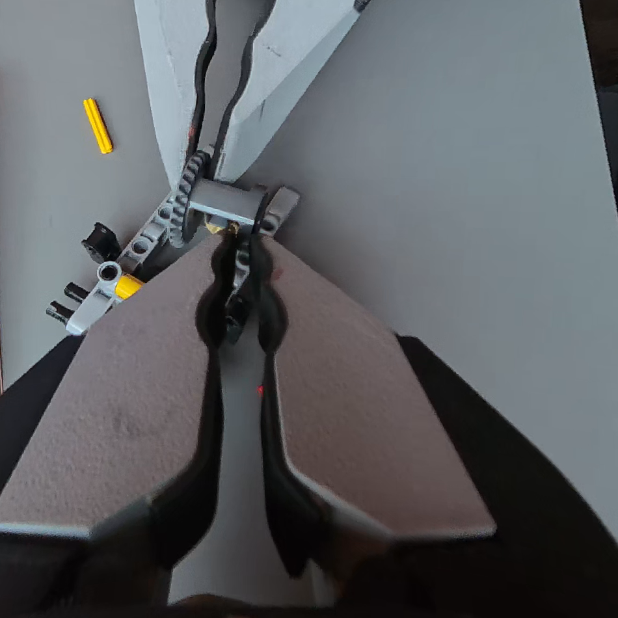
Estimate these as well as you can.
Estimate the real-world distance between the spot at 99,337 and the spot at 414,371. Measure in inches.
2.2
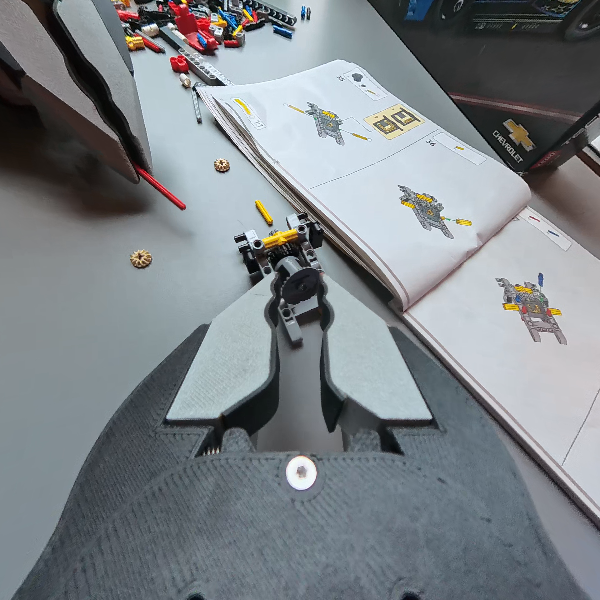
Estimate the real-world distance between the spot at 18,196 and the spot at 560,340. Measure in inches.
16.1
